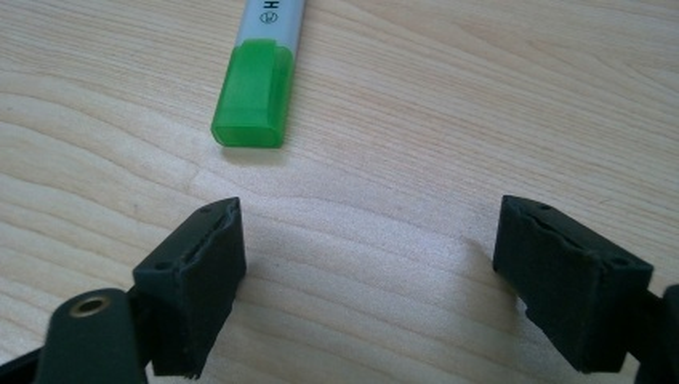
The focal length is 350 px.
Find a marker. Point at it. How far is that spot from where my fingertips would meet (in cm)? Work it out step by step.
Where the fingertips would meet: at (366, 212), depth ≈ 11.2 cm
Marker: at (260, 88), depth ≈ 12.2 cm
Ahead = object depth - fingertip depth = 12.2 - 11.2 = 1.0 cm
Right of the fingertips ≈ -3.6 cm
Down from the fingertips ≈ -4.3 cm
Straight-line distance = sqrt(ahead^2 + right^2 + down^2) = sqrt(1.0^2 + (-3.6)^2 + (-4.3)^2) = 5.7 cm
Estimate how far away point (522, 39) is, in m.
0.159
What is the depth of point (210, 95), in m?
0.141
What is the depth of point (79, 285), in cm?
10.4
